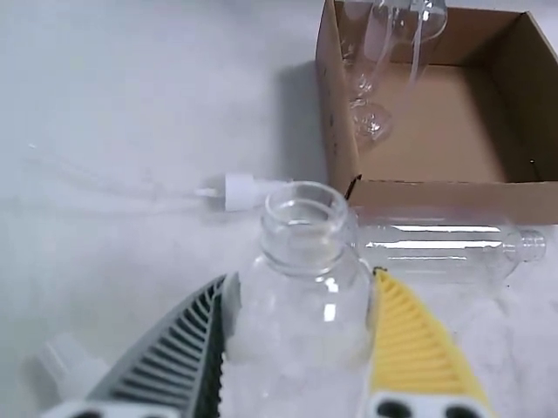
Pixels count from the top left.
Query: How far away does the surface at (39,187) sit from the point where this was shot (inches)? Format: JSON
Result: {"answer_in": 9.5}
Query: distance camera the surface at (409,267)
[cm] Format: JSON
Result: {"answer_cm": 23.8}
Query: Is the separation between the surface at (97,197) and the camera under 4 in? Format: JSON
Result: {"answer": false}
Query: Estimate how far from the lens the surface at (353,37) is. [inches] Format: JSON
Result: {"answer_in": 10.6}
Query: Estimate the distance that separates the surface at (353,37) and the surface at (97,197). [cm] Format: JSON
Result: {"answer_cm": 19.8}
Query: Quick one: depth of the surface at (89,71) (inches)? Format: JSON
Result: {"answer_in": 11.5}
